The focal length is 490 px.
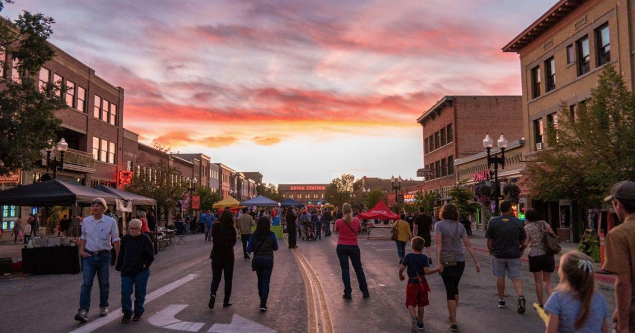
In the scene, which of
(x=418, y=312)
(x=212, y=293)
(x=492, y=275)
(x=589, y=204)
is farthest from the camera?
(x=589, y=204)

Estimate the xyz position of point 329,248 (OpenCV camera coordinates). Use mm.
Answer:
(550, 3800, 22453)

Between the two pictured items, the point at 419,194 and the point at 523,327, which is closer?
the point at 523,327

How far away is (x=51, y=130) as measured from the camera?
17188 millimetres

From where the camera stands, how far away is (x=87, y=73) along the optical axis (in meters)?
36.7

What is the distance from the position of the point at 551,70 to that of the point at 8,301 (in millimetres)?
26846

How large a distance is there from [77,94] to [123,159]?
8853mm

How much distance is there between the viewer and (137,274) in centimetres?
777

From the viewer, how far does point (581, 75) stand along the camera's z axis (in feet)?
76.1

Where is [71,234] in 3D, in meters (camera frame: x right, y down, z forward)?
(-9.36, 2.59, 18.52)

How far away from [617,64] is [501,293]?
16541mm

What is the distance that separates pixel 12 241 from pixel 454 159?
1345 inches

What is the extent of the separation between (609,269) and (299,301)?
6.44m

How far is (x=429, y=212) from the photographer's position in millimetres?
40406

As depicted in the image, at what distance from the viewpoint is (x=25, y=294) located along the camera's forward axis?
1087cm

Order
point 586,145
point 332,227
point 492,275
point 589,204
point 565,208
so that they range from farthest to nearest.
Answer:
point 332,227
point 565,208
point 589,204
point 586,145
point 492,275

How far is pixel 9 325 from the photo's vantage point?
752 cm

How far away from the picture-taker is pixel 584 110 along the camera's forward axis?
56.1ft

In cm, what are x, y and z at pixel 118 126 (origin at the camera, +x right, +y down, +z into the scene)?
(-1724, -346, 4206)

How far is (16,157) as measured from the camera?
16.2m

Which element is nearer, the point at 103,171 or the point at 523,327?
the point at 523,327

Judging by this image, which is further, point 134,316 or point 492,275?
point 492,275

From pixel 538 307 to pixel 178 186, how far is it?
39335 millimetres
